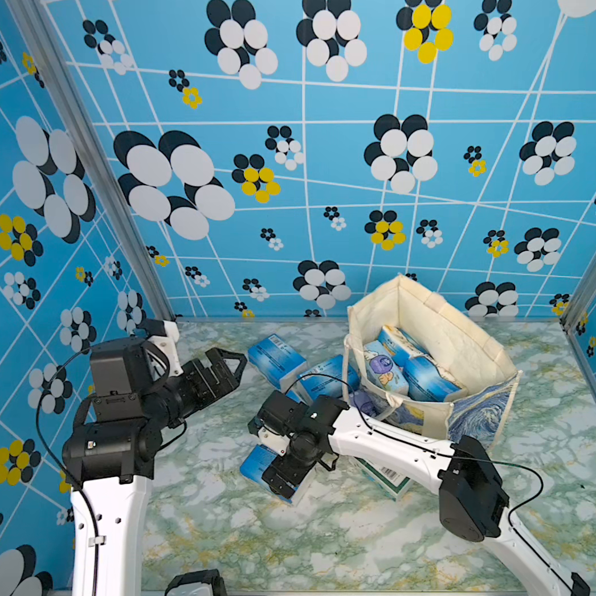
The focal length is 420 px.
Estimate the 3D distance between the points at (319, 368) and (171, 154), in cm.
57.4
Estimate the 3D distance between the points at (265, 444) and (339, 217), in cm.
57.6
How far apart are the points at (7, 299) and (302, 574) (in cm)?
70.5
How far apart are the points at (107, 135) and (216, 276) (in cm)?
39.6
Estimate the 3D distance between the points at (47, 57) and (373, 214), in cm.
67.9
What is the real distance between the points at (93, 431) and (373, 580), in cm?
58.8
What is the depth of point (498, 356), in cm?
79.6
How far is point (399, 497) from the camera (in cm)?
87.4
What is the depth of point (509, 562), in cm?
61.3
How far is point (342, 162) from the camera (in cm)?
92.1
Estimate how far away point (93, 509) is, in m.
0.409
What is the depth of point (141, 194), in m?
0.965
